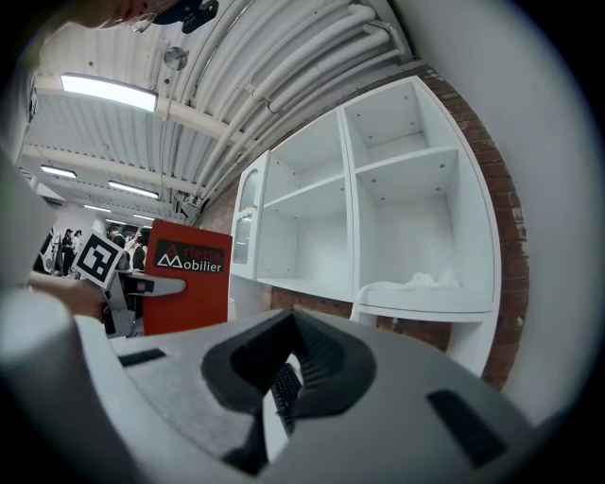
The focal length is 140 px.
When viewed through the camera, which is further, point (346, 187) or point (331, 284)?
point (331, 284)

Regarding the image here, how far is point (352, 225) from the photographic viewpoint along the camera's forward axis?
1.080 ft

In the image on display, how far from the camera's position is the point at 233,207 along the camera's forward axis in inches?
66.18

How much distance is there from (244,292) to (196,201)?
2873mm

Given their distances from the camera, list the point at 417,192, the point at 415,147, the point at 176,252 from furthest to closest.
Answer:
the point at 415,147 → the point at 417,192 → the point at 176,252

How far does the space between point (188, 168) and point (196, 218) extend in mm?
1904

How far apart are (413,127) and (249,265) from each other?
896 mm

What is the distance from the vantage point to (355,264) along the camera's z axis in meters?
0.309

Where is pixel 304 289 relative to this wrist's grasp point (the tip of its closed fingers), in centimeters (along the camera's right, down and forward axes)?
(2.2, 8.4, 28.2)

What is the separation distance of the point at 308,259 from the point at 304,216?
0.694 ft

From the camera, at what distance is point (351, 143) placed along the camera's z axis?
14.10 inches

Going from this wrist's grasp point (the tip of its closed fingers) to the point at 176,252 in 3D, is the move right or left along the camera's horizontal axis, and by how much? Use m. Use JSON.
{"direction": "left", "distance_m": 0.226}

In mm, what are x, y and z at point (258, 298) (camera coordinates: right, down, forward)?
(-261, 367, 862)

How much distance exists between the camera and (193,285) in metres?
0.235

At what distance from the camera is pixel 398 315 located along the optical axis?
0.741 feet

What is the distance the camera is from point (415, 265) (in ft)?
1.295

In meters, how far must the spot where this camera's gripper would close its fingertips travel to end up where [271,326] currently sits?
0.027

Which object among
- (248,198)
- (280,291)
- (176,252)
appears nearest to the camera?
(176,252)

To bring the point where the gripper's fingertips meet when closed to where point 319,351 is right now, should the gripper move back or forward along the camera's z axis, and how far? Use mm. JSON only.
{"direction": "back", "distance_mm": 34}

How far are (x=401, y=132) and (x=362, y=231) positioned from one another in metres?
0.514

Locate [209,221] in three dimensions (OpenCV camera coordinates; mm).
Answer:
(-1743, -377, 2497)

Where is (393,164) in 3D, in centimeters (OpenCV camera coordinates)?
(22.3, -18.2, 27.8)

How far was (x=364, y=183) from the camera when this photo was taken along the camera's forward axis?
375mm

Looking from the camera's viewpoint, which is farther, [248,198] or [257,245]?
[248,198]

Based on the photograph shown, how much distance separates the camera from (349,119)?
15.85 inches

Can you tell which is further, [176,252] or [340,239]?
[340,239]

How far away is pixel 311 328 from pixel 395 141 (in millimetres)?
743
